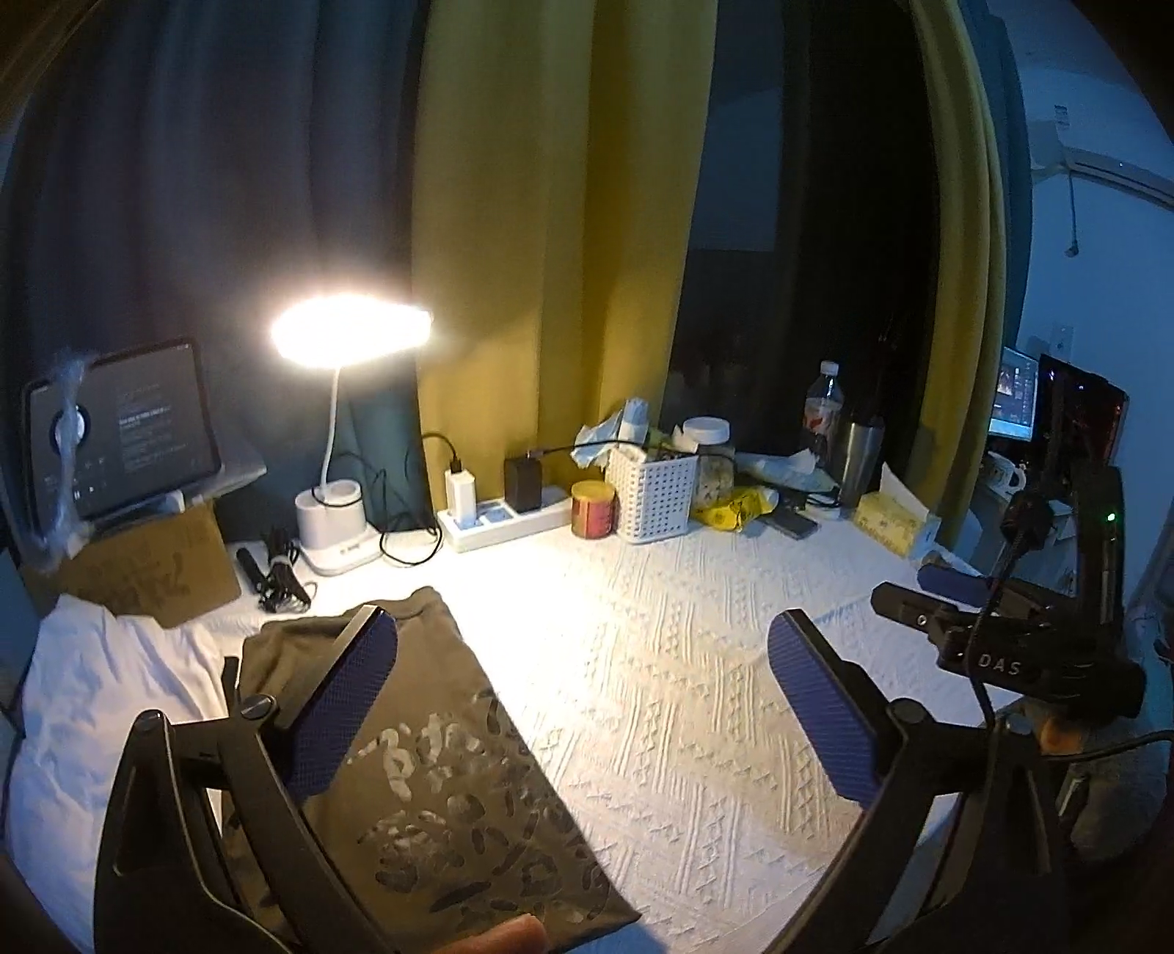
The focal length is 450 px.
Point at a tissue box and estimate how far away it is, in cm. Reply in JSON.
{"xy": [882, 518], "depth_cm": 57.1}
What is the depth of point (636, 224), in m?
0.462
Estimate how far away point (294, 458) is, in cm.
46.5
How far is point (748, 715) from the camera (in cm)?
33.4
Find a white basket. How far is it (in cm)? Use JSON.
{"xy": [654, 492], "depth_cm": 55.6}
